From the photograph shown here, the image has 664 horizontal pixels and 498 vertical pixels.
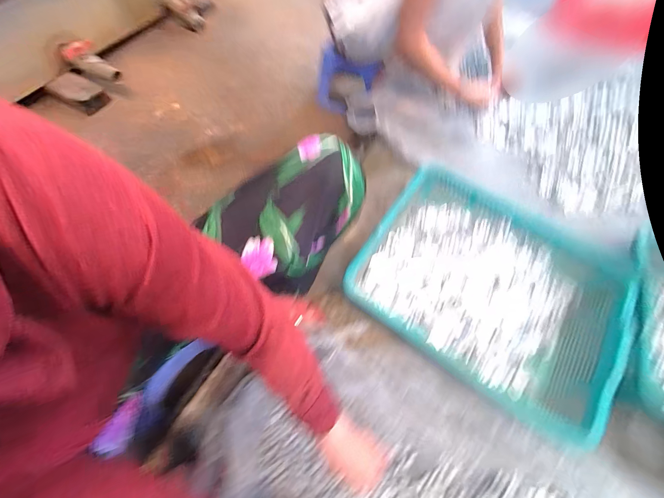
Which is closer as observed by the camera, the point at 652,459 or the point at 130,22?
the point at 652,459

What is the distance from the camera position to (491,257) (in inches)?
24.53

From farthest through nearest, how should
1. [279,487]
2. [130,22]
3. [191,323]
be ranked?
[130,22], [279,487], [191,323]

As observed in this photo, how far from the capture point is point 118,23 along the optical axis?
1120 mm

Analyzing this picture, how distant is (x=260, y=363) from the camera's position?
341 mm

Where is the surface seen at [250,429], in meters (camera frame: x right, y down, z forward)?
(-0.123, 0.271, 0.421)

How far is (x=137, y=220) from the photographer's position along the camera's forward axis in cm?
14.5

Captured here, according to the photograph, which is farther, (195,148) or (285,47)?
(285,47)

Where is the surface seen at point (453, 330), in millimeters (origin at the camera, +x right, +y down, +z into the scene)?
(240, 160, 552)

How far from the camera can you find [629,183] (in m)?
0.791

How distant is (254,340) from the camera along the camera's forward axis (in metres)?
0.315

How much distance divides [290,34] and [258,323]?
4.857 ft

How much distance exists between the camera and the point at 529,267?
2.046 feet

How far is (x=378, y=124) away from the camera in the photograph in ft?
2.760

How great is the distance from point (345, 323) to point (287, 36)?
1379 millimetres

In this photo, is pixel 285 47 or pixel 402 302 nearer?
pixel 402 302

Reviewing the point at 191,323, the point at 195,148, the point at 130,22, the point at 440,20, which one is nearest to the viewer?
the point at 191,323

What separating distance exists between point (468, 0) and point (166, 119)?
40.41 inches

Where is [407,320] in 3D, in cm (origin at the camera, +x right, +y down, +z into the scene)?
(14.6, 13.9, 54.1)

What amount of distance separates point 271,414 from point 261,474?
0.282 ft

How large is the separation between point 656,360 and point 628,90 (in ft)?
2.711

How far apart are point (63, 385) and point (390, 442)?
531mm

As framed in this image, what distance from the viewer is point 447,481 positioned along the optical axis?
486 millimetres
